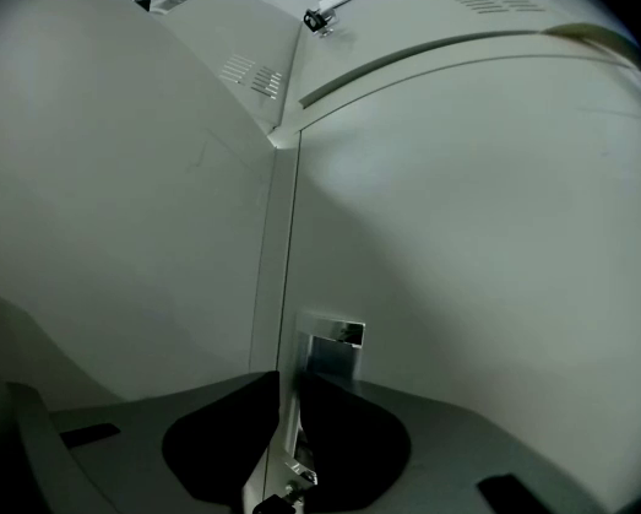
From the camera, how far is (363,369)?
0.087 m

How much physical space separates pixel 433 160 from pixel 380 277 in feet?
0.229

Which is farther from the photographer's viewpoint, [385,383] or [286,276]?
[286,276]

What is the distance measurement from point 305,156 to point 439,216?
4.17 inches

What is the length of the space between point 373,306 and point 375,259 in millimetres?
24

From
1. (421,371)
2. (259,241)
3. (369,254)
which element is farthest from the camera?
(259,241)

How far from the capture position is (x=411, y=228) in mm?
91

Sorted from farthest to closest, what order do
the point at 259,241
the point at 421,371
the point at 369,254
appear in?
the point at 259,241 → the point at 369,254 → the point at 421,371

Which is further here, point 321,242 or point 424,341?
point 321,242

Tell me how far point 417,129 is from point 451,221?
65 mm

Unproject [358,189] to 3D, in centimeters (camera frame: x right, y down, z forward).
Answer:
(2.4, -4.1, 11.2)

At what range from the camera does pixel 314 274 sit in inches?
4.41

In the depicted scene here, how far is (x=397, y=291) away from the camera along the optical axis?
3.47 inches

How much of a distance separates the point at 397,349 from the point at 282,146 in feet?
0.574

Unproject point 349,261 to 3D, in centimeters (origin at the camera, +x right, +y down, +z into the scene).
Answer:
(1.7, 0.3, 10.5)

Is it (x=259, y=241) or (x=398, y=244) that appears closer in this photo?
(x=398, y=244)

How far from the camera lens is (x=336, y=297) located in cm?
10.3

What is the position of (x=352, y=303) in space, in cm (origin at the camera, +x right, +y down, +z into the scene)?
(1.8, 2.5, 9.9)

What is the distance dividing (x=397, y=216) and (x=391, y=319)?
2.06 inches

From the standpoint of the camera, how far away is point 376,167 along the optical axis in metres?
0.110

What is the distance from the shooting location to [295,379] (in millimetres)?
99

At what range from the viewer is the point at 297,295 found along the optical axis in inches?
4.46

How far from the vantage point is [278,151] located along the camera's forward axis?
15.6 cm
